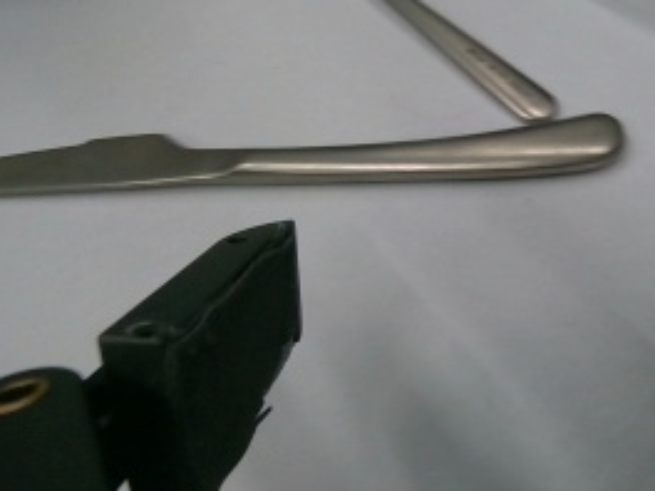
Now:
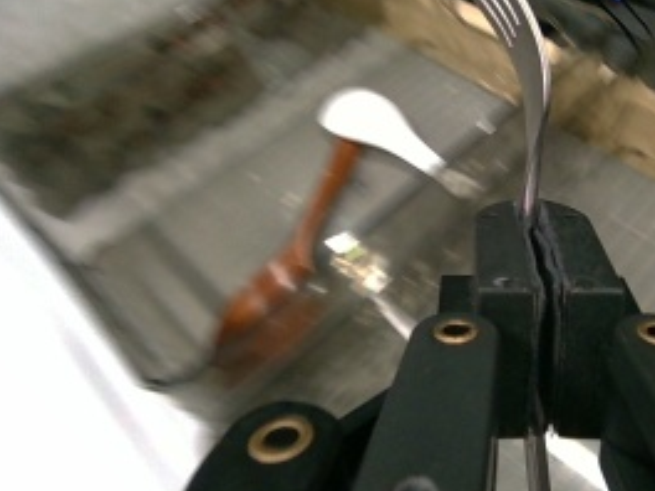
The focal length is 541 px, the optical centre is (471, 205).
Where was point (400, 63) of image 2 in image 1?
out of view
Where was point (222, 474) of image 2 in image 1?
on the gripper
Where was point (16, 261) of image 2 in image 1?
out of view
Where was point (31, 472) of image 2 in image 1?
out of view
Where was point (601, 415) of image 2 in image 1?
on the gripper
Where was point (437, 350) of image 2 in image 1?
on the gripper
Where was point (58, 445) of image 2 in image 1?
out of view
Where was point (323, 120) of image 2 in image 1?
out of view
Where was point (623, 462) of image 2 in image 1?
on the gripper
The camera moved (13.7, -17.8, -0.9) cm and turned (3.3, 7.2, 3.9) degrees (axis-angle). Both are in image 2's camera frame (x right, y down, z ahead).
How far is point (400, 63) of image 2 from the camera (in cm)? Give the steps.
In image 1: out of view, so can't triangulate
Depth ~ 37.9 cm
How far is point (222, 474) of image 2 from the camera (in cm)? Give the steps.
In image 1: it moves with the camera, so can't triangulate
Depth ~ 5.1 cm
